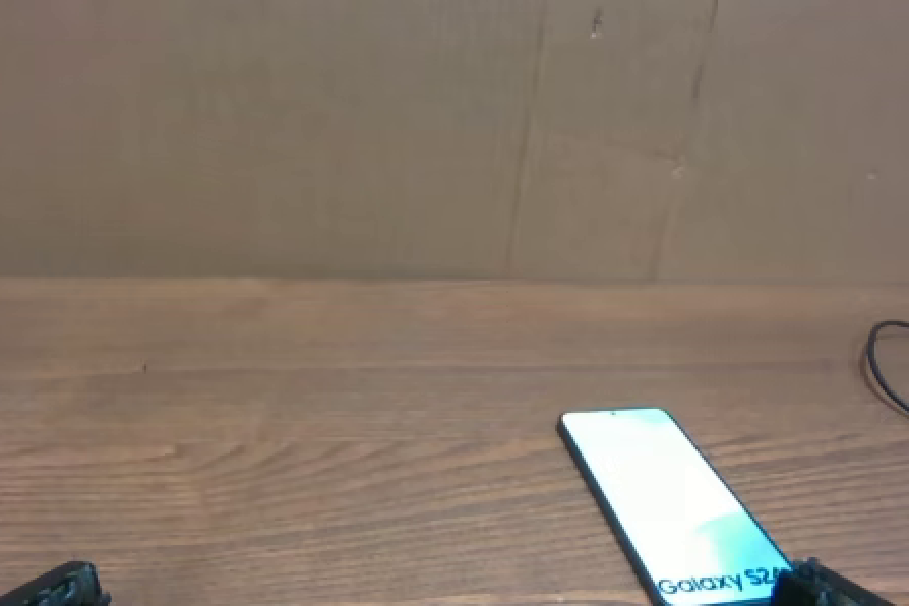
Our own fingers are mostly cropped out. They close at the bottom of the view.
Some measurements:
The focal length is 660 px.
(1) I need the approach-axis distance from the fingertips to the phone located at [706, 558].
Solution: 17.5 cm
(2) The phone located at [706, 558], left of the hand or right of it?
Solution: right
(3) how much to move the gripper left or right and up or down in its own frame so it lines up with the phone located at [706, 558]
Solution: right by 13.6 cm / down by 15.1 cm
